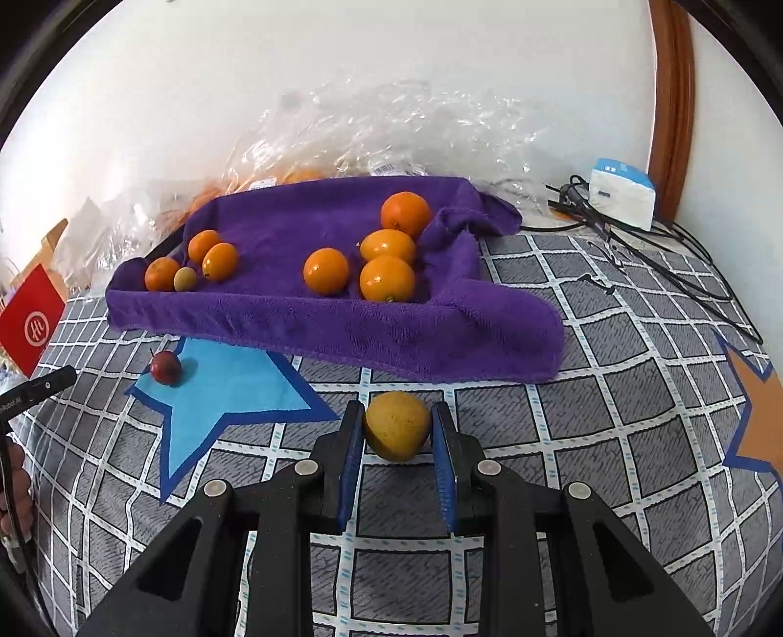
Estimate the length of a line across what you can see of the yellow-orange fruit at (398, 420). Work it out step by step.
True size ~ 2.8 cm
Edge pixels: (398, 391), (398, 462)
Size in pixels = 462 - 391 = 71 px
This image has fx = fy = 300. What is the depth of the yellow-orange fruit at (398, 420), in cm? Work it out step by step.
Distance = focal length * true size / size in pixels = 300 * 2.8 / 71 = 11.8 cm
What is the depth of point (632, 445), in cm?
10.5
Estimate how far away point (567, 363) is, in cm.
14.6
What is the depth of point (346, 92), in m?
0.325
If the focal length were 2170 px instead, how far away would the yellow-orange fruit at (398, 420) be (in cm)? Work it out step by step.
Distance = focal length * true size / size in pixels = 2170 * 2.8 / 71 = 85.6 cm
